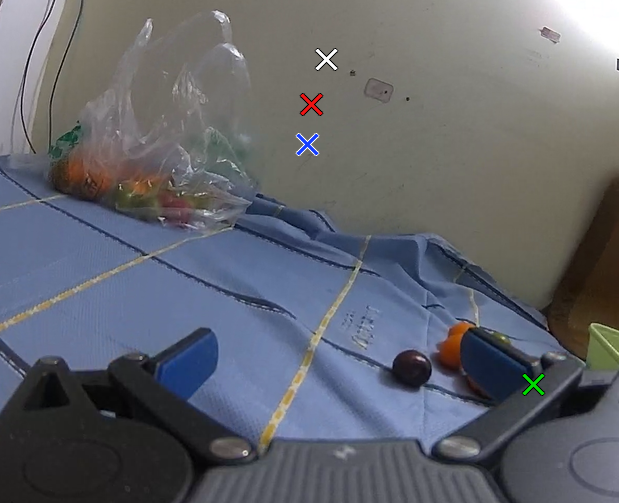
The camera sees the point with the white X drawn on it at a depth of 0.457 meters.
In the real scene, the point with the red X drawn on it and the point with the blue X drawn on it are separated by 0.053 meters, point to point.
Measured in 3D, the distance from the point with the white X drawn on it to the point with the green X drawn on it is 0.473 meters.
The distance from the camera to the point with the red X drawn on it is 0.478 meters.
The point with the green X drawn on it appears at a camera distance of 0.075 meters.
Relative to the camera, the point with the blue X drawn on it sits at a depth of 0.494 meters.
